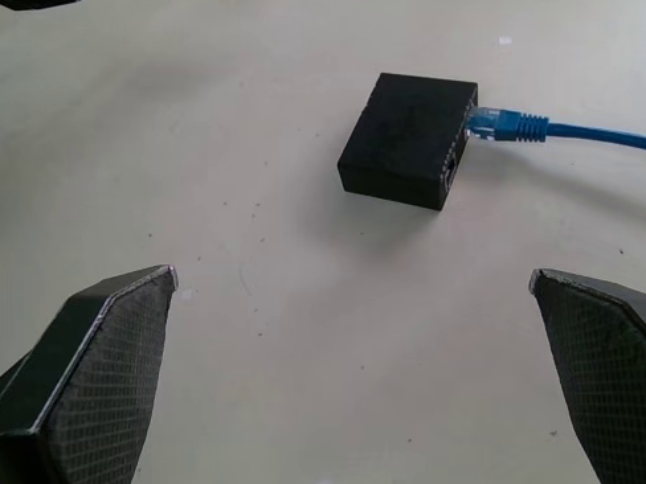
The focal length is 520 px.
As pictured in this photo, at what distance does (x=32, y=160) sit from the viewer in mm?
292

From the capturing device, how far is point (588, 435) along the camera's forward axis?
0.082 m

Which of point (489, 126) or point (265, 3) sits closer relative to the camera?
point (489, 126)

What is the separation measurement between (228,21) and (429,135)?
0.554 feet

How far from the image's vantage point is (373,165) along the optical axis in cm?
21.0

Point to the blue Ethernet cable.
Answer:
(588, 136)

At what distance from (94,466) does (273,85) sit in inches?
9.35

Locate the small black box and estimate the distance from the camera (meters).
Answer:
(408, 139), 0.212 meters

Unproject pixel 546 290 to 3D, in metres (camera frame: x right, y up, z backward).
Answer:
(0.042, -0.009, -0.099)

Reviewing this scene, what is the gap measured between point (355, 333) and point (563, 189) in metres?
0.097

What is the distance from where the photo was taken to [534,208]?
0.660ft

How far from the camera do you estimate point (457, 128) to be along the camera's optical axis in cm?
20.8

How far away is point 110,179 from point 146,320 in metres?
0.204

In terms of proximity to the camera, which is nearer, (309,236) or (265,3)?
(309,236)

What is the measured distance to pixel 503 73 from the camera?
0.240 metres

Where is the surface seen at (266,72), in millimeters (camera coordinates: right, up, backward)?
(-30, 91, -282)

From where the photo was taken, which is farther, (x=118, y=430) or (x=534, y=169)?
(x=534, y=169)

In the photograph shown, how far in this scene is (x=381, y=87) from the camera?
0.755 ft

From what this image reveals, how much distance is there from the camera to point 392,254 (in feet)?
0.678
